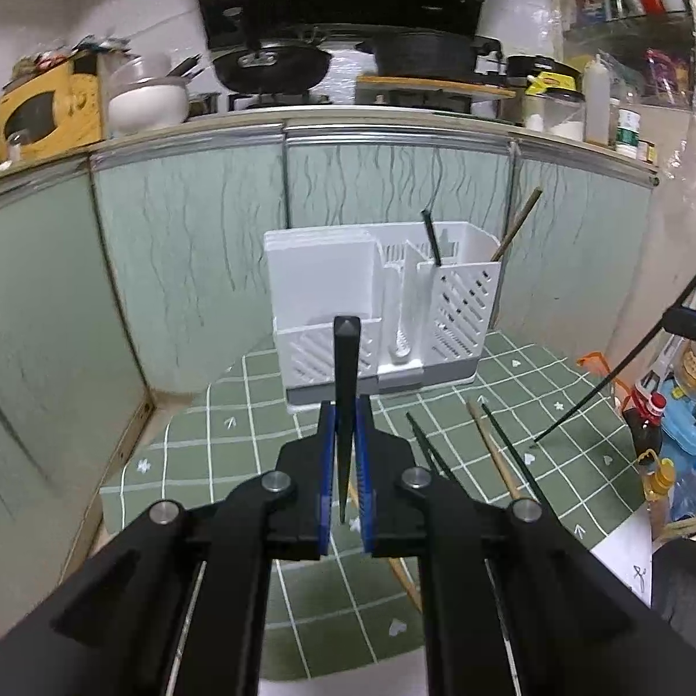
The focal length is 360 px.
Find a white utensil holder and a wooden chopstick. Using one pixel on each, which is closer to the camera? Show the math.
White utensil holder: pixel (423, 316), depth ≈ 36.5 cm
Wooden chopstick: pixel (407, 584), depth ≈ 22.1 cm
Comparison: 22.1 < 36.5
Closer: wooden chopstick
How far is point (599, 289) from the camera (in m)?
0.73
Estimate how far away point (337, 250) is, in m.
0.33
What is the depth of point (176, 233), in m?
0.69
